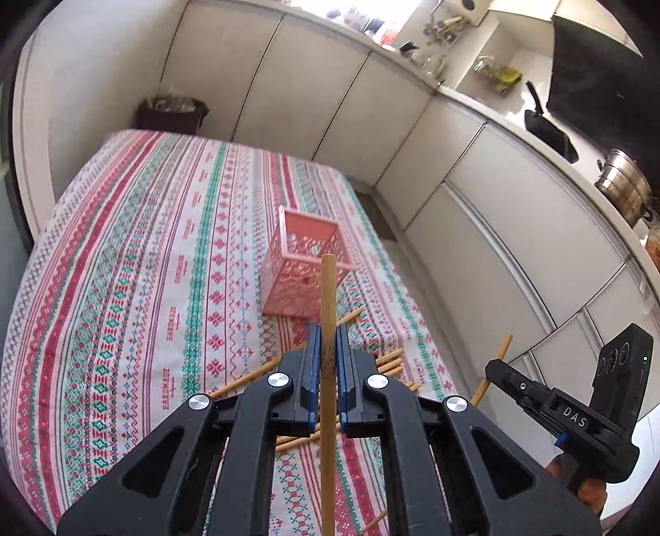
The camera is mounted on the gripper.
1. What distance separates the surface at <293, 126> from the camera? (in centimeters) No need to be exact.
98
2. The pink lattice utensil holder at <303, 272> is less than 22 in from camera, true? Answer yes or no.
yes
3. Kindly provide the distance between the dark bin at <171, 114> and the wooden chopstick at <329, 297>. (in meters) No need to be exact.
0.85
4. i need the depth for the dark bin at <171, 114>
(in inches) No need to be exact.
23
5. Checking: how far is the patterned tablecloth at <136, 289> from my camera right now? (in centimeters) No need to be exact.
22
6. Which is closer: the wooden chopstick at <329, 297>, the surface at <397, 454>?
surface at <397, 454>
